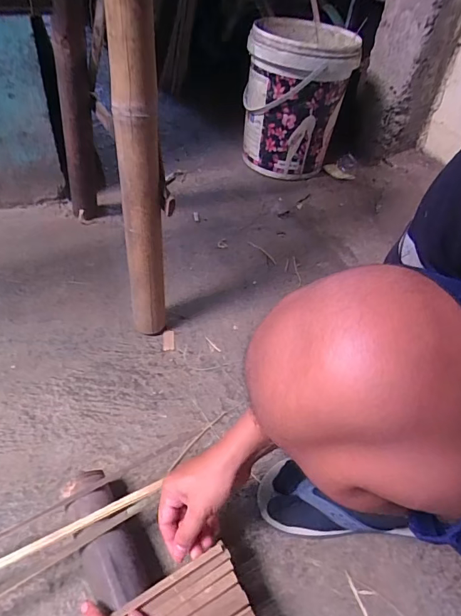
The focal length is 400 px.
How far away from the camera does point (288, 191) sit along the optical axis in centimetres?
125.8

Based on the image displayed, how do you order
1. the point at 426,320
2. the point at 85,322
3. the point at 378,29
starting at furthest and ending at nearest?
the point at 378,29 > the point at 85,322 > the point at 426,320

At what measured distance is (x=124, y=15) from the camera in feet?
1.42

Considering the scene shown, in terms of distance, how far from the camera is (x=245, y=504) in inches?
22.79

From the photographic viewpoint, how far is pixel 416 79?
48.75 inches

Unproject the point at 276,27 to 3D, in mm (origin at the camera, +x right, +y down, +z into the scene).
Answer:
(140, -850, 1212)

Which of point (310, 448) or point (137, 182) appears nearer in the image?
point (310, 448)

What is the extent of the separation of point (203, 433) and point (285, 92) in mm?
946

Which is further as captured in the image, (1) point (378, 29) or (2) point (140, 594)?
(1) point (378, 29)

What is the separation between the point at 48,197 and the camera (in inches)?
39.82

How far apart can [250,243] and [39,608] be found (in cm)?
80.2

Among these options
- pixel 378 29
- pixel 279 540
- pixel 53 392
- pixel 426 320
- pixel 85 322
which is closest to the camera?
pixel 426 320

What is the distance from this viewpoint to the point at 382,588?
0.52m

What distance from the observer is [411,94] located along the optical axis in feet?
4.16

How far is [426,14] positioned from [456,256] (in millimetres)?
1239

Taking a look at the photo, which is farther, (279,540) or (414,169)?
(414,169)

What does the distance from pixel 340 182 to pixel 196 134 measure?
0.54m

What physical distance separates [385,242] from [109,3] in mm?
876

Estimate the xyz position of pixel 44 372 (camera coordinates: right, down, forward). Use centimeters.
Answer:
(-32.3, 11.2, 69.3)

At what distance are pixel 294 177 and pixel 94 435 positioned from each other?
1003mm

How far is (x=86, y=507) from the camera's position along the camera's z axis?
49.7 centimetres

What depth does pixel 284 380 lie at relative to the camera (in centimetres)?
23.6

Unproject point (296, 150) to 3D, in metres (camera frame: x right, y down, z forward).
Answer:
(0.203, -0.483, 1.225)
